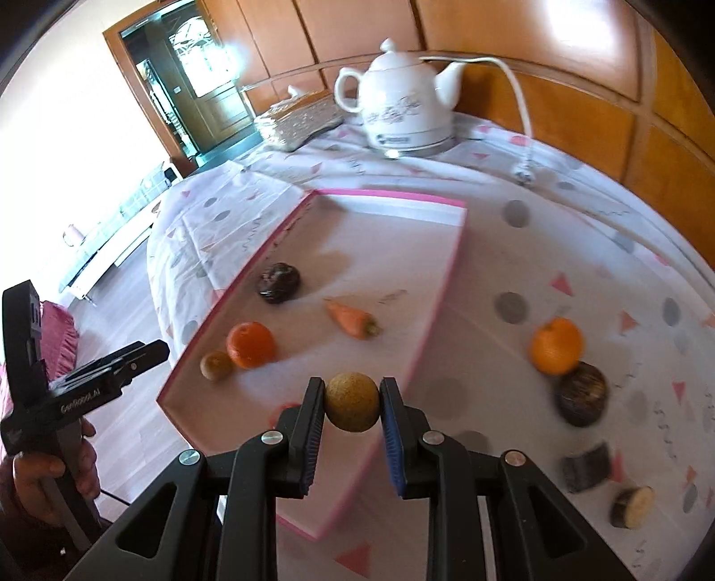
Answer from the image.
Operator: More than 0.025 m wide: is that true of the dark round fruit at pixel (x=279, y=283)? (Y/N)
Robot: Y.
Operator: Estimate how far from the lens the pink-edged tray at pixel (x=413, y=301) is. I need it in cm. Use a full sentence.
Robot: The z-distance from the camera to the pink-edged tray at pixel (x=413, y=301) is 22.2 cm.
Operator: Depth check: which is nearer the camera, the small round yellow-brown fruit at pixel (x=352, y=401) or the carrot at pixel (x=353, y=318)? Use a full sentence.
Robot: When the small round yellow-brown fruit at pixel (x=352, y=401) and the carrot at pixel (x=353, y=318) are compared by distance to the camera, the closer is the small round yellow-brown fruit.
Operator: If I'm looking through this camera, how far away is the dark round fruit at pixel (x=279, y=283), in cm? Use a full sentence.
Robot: The dark round fruit at pixel (x=279, y=283) sits 24.2 cm from the camera.
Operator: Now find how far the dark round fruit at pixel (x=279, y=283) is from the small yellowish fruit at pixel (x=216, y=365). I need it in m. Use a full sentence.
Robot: The small yellowish fruit at pixel (x=216, y=365) and the dark round fruit at pixel (x=279, y=283) are 0.093 m apart.
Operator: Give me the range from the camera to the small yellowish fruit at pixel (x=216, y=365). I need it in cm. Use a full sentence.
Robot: Measured from the camera, the small yellowish fruit at pixel (x=216, y=365) is 21.1 cm away.
